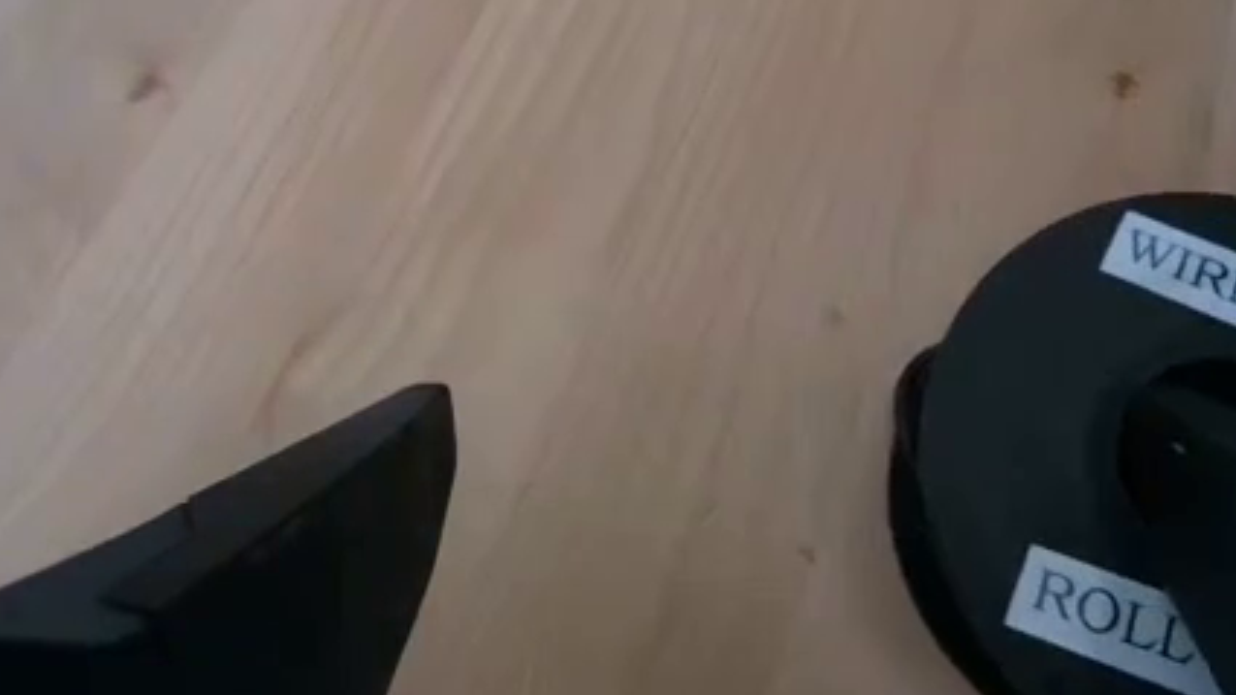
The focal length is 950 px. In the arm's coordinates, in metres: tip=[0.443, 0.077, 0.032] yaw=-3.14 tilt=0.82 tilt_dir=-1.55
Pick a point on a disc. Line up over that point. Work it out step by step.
Disc: pixel (1025, 426)
Going straight down, the gripper lands at: (781, 487)
Error right in the image ≈ 0.025 m
Error up in the image ≈ -0.002 m
Image right, in the arm's axes = (cos(yaw), sin(yaw)) = (cos(-3.14), sin(-3.14)) = (-1.000, -0.002)
Image up, in the arm's axes = (-sin(yaw), cos(yaw)) = (0.002, -1.000)
Move = error right * image right + error up * image up = 0.025 * (-1.000, -0.002) + (-0.002) * (0.002, -1.000) = (-0.025, 0.002) m
Goal = tip + move = (0.443, 0.077) + (-0.025, 0.002) = (0.418, 0.079) m
Distance to move = sqrt((-0.025)^2 + 0.002^2) = 0.025 m
Lined up already (within 0.02 m)? 0.025 >= 0.02, so no
